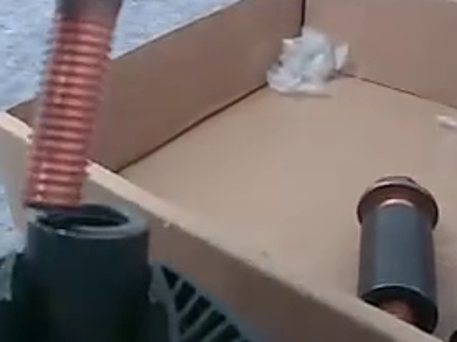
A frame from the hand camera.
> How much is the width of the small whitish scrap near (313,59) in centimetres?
2.1
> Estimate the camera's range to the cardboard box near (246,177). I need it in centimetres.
26.0
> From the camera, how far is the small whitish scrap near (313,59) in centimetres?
30.6
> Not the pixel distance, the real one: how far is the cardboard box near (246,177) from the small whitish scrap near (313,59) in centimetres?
7.0
